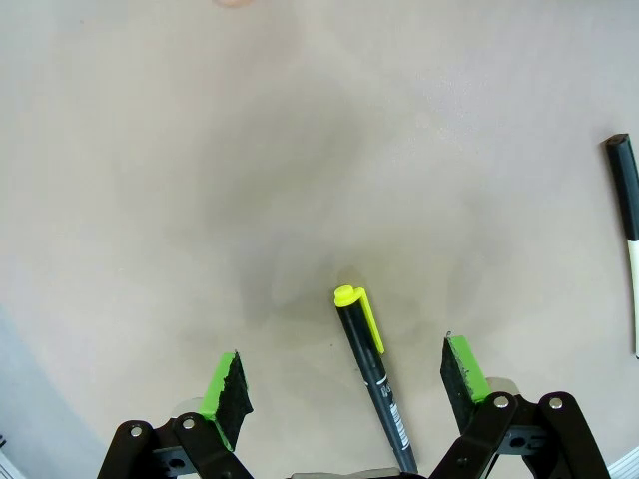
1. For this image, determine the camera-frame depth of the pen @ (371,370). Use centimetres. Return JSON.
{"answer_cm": 15.6}
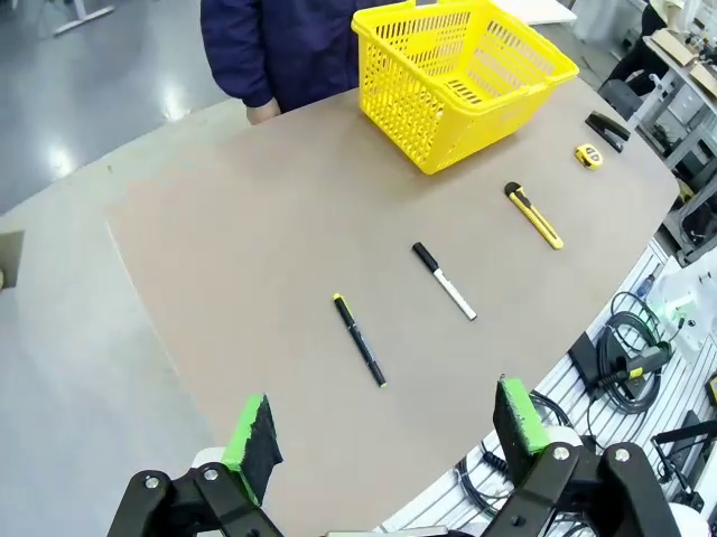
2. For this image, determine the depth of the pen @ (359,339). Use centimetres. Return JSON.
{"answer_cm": 50.6}
